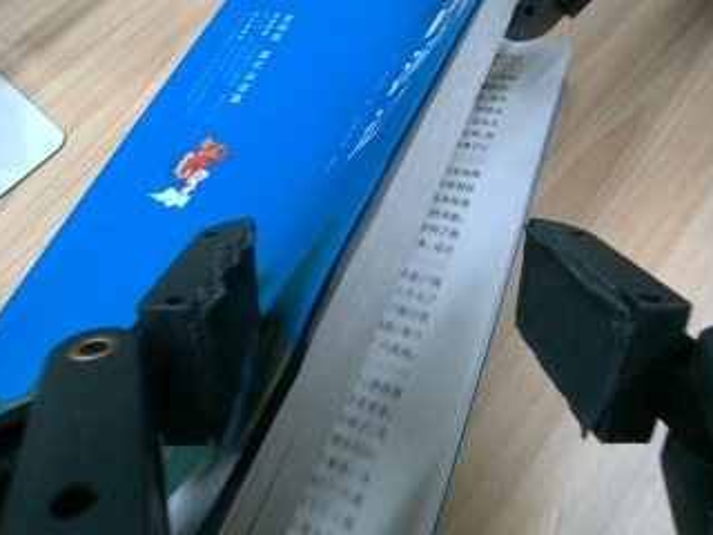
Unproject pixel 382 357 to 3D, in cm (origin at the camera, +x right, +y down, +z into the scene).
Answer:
(0.9, 3.2, 17.2)

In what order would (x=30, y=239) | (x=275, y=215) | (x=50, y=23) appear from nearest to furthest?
1. (x=275, y=215)
2. (x=30, y=239)
3. (x=50, y=23)

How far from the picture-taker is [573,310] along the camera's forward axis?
0.283 ft

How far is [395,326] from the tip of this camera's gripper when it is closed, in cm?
7.4

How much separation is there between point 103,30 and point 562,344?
0.338 m

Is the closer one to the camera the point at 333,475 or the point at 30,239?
the point at 333,475

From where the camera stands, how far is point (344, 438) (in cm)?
16.1

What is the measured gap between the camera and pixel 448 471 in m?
0.152

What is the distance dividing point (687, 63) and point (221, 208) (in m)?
0.207

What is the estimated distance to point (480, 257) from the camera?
18.3cm

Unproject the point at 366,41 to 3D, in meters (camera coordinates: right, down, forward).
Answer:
(0.004, -0.092, 0.197)

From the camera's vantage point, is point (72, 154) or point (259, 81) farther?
point (72, 154)

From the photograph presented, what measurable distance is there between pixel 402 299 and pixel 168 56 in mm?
210

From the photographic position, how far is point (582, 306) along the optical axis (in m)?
0.084

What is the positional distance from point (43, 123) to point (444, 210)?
232mm

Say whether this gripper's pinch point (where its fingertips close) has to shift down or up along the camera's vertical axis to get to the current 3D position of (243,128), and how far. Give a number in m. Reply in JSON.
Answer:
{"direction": "up", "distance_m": 0.051}

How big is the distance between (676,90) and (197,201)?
203mm

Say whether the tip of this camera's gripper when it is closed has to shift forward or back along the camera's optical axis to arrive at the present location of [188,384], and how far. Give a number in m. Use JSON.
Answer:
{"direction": "back", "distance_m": 0.031}

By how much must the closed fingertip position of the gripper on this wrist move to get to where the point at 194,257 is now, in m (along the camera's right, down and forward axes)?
(-0.035, 0.003, -0.018)

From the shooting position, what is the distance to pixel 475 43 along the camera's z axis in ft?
0.526

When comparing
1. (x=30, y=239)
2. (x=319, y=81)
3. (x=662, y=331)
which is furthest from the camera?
(x=30, y=239)

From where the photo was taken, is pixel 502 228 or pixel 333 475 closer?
pixel 333 475

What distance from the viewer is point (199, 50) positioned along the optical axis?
8.80 inches

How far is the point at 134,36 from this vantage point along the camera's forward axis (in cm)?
29.6

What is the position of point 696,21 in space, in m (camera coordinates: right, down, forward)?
(0.155, -0.112, 0.219)

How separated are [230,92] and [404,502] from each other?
17.2 cm

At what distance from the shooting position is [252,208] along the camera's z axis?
175mm
